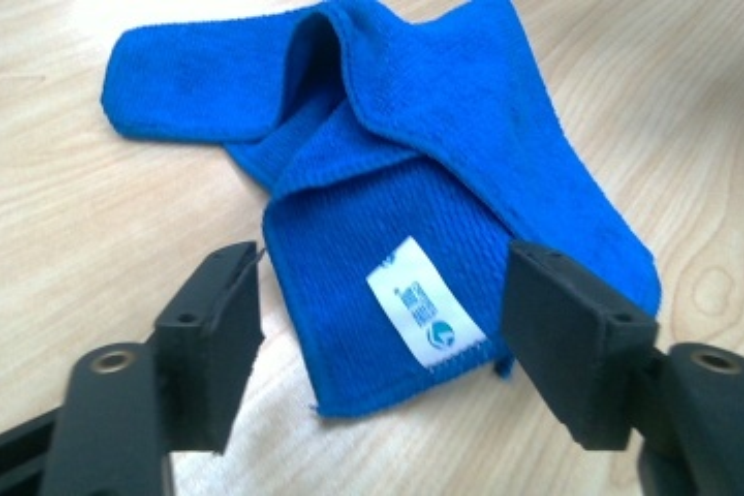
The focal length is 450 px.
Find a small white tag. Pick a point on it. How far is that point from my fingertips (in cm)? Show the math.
Where the fingertips would meet: at (373, 277), depth ~ 11.4 cm
Small white tag: at (439, 331), depth ~ 12.9 cm
Ahead = object depth - fingertip depth = 12.9 - 11.4 = 1.5 cm
Right of the fingertips ~ 2.0 cm
Down from the fingertips ~ 1.7 cm
Straight-line distance = sqrt(ahead**2 + right**2 + down**2) = sqrt(1.5**2 + 2.0**2 + 1.7**2) = 3.0 cm
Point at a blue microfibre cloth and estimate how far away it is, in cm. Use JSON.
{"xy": [381, 116], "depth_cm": 13.9}
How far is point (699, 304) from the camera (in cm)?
16.2
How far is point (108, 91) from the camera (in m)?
0.193
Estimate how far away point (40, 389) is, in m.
0.135
